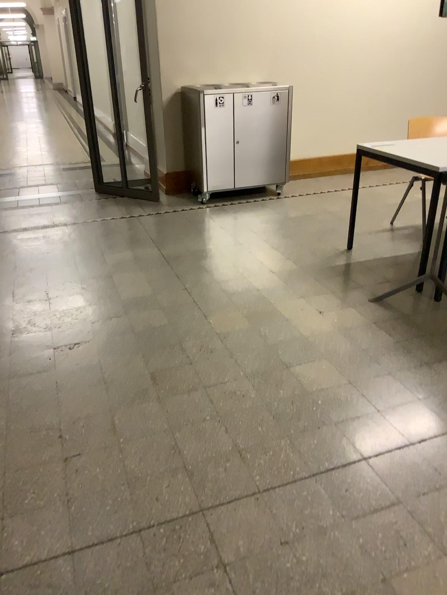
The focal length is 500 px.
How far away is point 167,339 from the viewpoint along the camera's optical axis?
2.52m

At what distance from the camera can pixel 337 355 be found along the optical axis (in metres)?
2.35

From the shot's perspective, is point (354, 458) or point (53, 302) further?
point (53, 302)

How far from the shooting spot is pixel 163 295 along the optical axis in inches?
117

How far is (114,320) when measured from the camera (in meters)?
2.71

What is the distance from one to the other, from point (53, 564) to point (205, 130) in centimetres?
371

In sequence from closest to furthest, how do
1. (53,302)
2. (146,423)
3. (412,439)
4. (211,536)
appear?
1. (211,536)
2. (412,439)
3. (146,423)
4. (53,302)

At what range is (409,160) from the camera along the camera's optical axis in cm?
287

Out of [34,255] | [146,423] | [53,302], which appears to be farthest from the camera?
[34,255]

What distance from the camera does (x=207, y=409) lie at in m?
2.03

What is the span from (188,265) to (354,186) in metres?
1.26

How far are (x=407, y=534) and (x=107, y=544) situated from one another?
2.93ft

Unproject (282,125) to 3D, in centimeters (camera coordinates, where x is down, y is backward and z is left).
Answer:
(-156, -470, -56)

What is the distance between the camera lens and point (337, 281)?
3084mm

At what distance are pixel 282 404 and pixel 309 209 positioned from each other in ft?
9.18

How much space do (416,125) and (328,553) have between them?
11.1 ft

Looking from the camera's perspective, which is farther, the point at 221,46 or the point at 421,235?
the point at 221,46

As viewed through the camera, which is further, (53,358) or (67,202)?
(67,202)

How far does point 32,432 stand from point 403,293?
2.12m

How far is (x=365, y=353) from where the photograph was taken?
2.36 meters

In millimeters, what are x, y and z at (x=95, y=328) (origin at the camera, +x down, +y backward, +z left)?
(196, -2652, 677)

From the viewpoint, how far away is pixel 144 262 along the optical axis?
11.3 feet

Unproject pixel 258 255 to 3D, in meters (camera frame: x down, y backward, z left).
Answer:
(-0.25, -3.48, -0.25)
